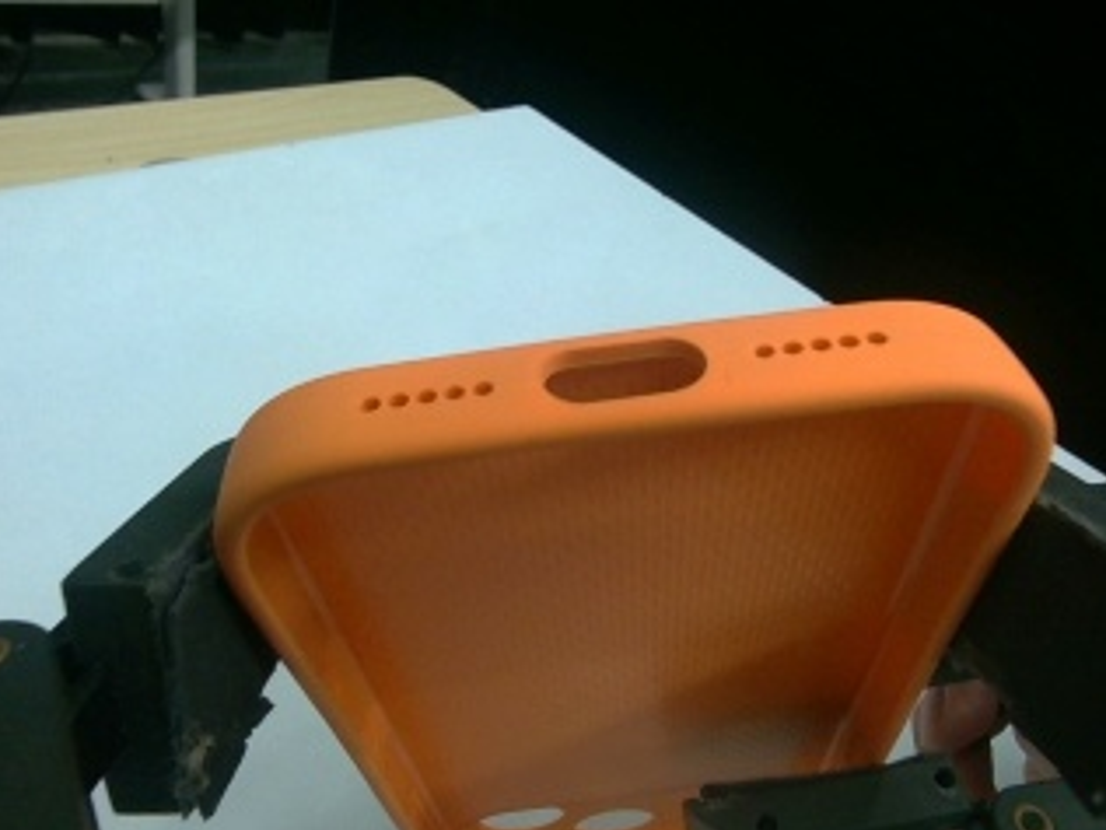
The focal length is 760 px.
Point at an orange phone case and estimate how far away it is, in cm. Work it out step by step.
Position in the image: (603, 555)
Endpoints: (267, 633), (1007, 538)
Size in the image = √((1007 − 267)² + (633 − 538)²) = 746 px
True size ≈ 7.2 cm
Depth = focal length × true size / size in the image = 760 × 7.2 / 746 = 7.3 cm
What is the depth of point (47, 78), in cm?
165.5
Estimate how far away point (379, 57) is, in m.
1.521
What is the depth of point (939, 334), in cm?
6.4
